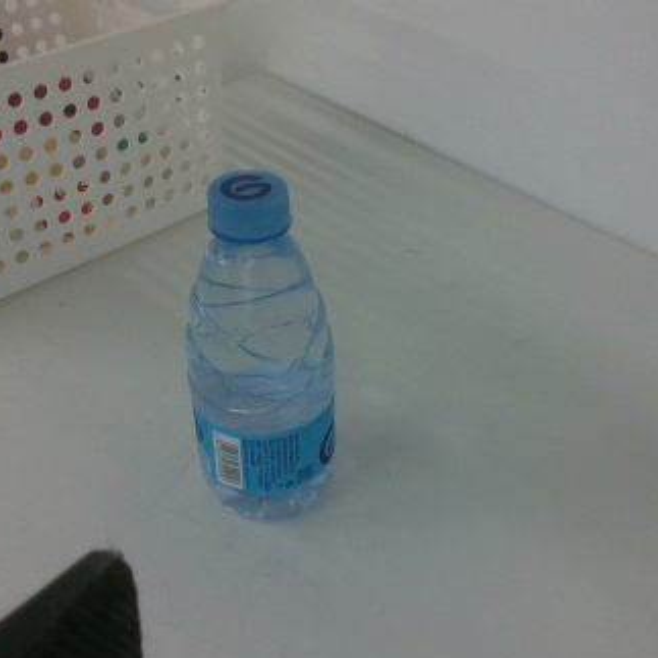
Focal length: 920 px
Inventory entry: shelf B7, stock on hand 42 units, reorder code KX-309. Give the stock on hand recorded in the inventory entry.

42 units

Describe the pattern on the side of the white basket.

Rows of round holes

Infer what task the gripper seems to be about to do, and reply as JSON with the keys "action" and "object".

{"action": "pick up", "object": "plastic bottle"}

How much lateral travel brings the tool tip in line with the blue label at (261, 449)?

left by 52 millimetres

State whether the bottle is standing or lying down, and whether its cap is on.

Standing upright, cap on

